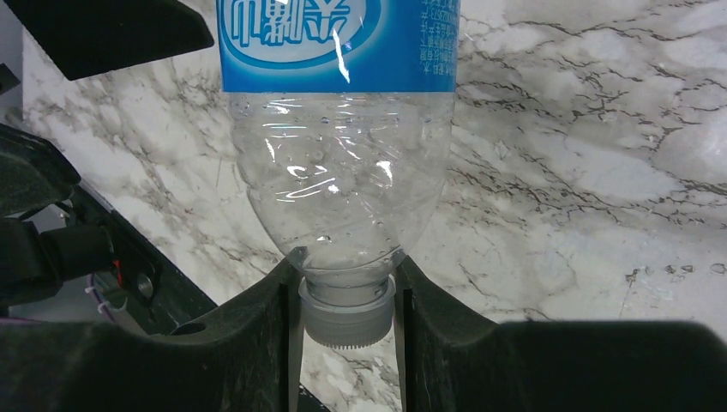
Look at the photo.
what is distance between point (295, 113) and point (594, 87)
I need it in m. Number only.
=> 0.181
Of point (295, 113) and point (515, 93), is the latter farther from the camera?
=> Yes
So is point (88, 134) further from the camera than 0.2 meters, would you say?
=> Yes
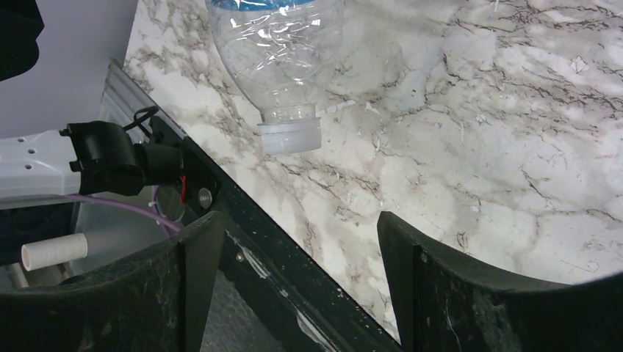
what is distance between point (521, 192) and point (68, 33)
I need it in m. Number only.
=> 0.703
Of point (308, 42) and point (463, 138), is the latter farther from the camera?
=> Yes
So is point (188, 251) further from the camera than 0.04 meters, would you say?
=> Yes
